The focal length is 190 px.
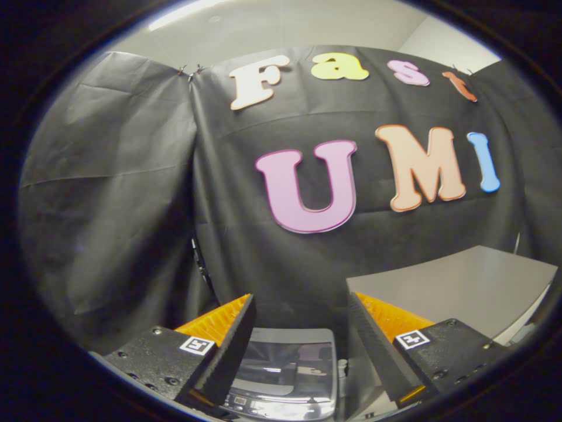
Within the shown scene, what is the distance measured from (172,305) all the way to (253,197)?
470 millimetres

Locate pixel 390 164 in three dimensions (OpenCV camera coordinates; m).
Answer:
(0.311, -0.159, 0.473)

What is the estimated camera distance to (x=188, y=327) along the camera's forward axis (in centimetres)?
8.3

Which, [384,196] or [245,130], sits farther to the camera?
[245,130]

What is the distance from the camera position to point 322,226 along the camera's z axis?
551 mm

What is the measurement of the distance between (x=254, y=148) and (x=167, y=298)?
590 millimetres

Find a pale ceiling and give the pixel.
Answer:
(300, 24)

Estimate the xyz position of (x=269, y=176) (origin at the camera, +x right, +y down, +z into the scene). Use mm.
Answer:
(-36, -120, 579)

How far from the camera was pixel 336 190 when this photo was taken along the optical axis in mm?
526

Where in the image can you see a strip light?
(188,13)

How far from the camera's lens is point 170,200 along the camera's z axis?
51.4cm

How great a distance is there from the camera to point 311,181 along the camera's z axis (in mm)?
549

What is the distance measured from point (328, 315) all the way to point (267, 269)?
28.2cm

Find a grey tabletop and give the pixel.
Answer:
(463, 288)

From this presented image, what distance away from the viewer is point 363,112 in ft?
1.620

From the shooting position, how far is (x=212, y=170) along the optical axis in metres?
0.605

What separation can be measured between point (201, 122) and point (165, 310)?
71.5cm

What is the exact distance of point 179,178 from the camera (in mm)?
547

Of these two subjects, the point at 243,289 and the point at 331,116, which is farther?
the point at 243,289
